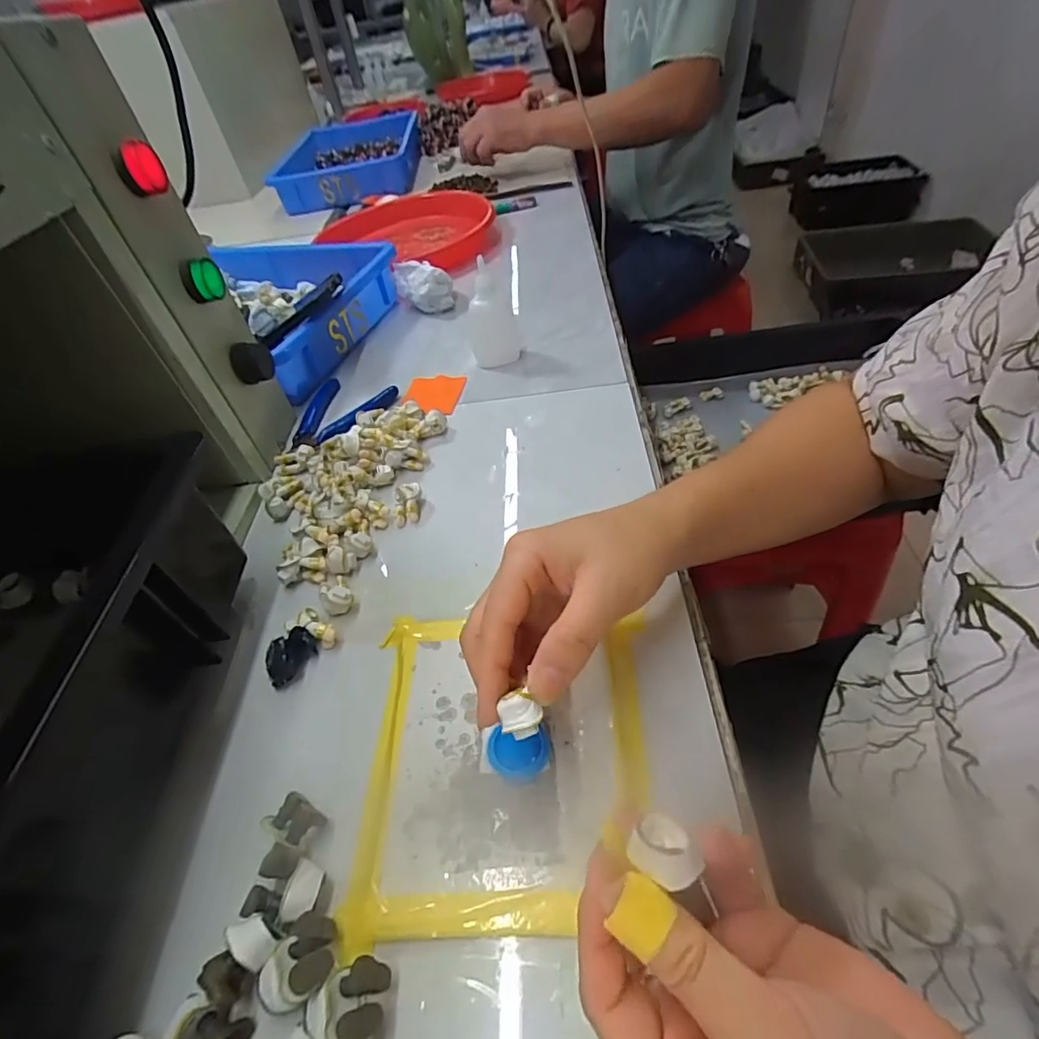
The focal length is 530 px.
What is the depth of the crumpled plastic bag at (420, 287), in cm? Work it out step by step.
Edges: (396, 287), (453, 287)
Real size ≈ 6.6 cm
Apparent size = 453 - 396 = 57 px
Distance from the camera = focal length * real size / apparent size = 530 * 6.6 / 57 = 61.4 cm
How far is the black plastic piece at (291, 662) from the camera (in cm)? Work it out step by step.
Edges: (271, 683), (317, 639)
Real size ≈ 3.7 cm
Apparent size = sqrt((317 - 271)^2 + (683 - 639)^2) = 64 px
Distance from the camera = focal length * real size / apparent size = 530 * 3.7 / 64 = 30.6 cm
